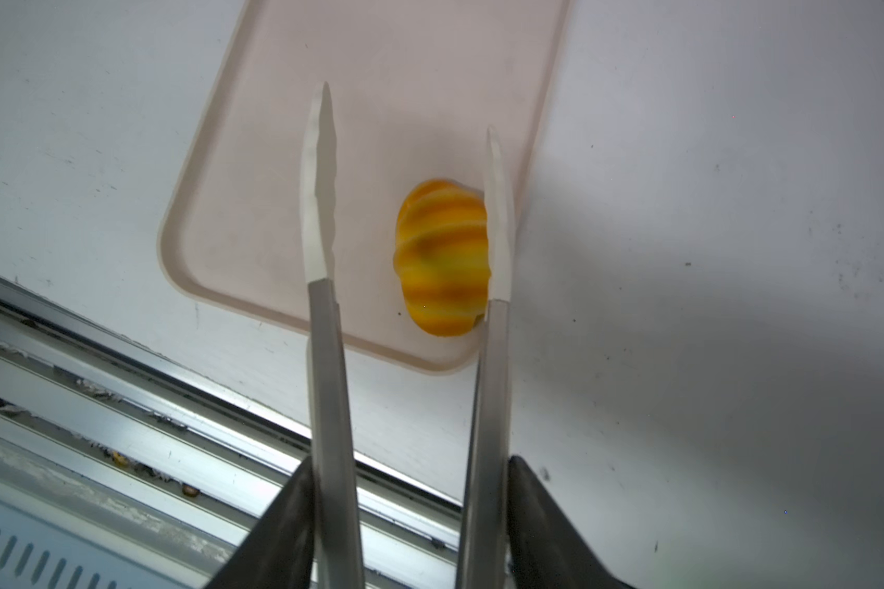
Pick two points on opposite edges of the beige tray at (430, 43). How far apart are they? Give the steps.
Actual span ≈ 23.0 cm
Edge pixels: (214, 86), (525, 174)
Span in pixels = √((525 - 214)² + (174 - 86)²) = 323 px
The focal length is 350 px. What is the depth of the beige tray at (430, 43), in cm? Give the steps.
Depth = focal length · actual span / span in pixels = 350 · 23.0 / 323 = 24.9 cm
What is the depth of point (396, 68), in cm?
25.5
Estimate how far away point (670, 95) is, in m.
0.264
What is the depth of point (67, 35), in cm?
25.2
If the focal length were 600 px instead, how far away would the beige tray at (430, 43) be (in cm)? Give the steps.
Depth = focal length · actual span / span in pixels = 600 · 23.0 / 323 = 42.7 cm
